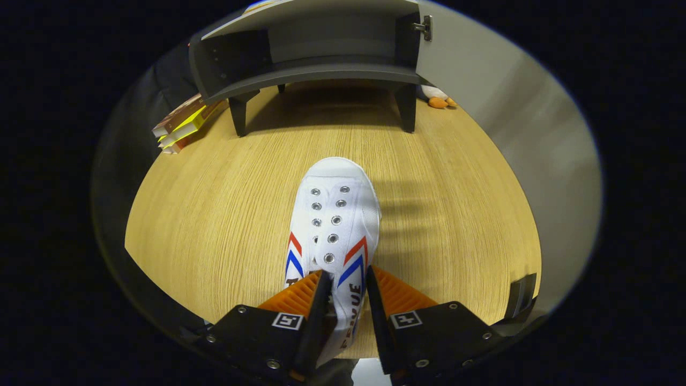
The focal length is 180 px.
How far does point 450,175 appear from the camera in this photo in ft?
0.74

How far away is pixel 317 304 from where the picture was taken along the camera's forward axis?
8.9cm

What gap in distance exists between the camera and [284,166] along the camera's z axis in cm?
23.4

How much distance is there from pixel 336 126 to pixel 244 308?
30.8cm

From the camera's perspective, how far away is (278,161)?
0.786 ft

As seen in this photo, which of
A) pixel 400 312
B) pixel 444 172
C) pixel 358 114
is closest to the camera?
pixel 400 312

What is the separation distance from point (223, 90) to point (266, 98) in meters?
0.25

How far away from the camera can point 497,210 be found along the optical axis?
194 millimetres

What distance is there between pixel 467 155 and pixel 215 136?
0.52 metres

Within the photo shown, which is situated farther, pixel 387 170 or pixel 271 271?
pixel 387 170

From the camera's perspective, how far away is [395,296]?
0.304 feet

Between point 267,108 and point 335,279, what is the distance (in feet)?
1.41

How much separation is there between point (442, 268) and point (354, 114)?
322 millimetres

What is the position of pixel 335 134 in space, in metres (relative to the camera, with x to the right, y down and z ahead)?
(-0.021, -0.124, 0.270)

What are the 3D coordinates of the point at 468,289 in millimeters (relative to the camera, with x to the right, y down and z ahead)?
(142, 121, 142)

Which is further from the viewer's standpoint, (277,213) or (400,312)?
(277,213)

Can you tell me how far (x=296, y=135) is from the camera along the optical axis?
0.885ft

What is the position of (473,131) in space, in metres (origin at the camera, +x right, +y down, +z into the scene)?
(0.280, -0.175, 0.289)

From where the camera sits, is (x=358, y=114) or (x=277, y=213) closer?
(x=277, y=213)

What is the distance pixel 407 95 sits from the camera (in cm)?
22.1

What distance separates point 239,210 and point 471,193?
12.63 inches

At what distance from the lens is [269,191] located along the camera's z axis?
213 mm

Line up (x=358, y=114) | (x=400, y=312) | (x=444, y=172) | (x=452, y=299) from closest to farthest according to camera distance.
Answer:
(x=400, y=312) < (x=452, y=299) < (x=444, y=172) < (x=358, y=114)
